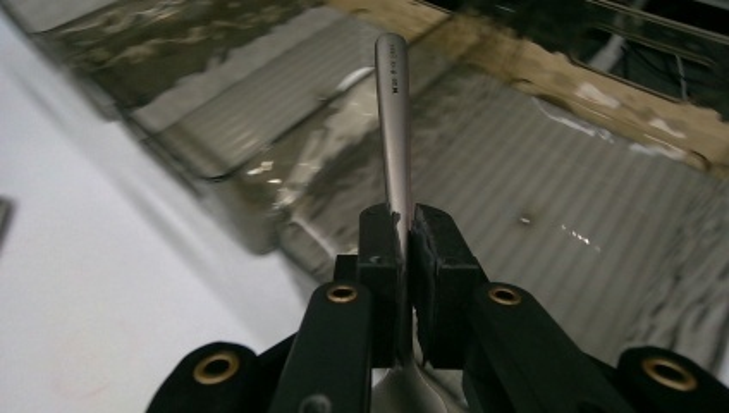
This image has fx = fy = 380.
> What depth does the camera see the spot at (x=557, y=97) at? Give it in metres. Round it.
0.29 metres
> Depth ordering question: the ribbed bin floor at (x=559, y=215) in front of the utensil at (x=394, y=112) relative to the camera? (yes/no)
no
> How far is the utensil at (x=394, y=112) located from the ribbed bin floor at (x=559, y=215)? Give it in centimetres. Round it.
17 centimetres
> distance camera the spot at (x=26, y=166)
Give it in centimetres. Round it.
28 centimetres
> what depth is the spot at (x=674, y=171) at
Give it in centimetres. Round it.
25 centimetres
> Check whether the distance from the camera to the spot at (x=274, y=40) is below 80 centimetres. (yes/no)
yes
